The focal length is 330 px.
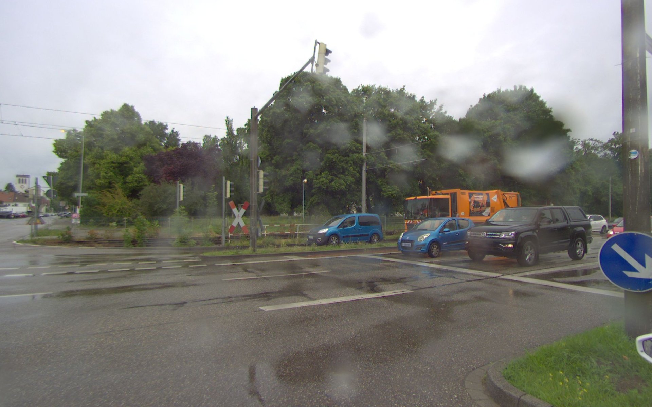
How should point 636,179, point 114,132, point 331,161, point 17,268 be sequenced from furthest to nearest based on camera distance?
1. point 636,179
2. point 114,132
3. point 331,161
4. point 17,268

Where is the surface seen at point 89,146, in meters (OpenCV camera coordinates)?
(-32.26, -7.71, 45.18)

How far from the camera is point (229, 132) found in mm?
35796

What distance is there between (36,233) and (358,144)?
26709 millimetres

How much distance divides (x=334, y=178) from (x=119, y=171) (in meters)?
31.8

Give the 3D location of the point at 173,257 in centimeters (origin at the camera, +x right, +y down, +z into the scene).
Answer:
(-754, 239, 1624)

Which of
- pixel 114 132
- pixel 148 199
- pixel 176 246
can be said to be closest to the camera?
pixel 176 246

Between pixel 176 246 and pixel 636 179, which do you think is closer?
pixel 176 246

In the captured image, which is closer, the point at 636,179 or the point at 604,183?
the point at 604,183

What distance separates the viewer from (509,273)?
815cm

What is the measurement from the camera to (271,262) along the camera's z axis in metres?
13.4

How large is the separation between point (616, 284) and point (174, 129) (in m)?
71.9

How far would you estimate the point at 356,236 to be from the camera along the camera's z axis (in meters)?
18.1

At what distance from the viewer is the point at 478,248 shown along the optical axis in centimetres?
1038

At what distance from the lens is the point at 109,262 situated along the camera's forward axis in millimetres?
10305

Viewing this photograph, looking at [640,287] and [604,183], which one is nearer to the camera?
[640,287]

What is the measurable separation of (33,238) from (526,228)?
2392 centimetres

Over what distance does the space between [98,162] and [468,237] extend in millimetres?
47323

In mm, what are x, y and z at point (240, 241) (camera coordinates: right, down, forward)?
(-4590, 1799, 17479)

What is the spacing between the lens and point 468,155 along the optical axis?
42.9 meters

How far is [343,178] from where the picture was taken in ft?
108

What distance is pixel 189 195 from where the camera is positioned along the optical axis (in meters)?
29.5

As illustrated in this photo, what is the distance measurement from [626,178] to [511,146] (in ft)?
148
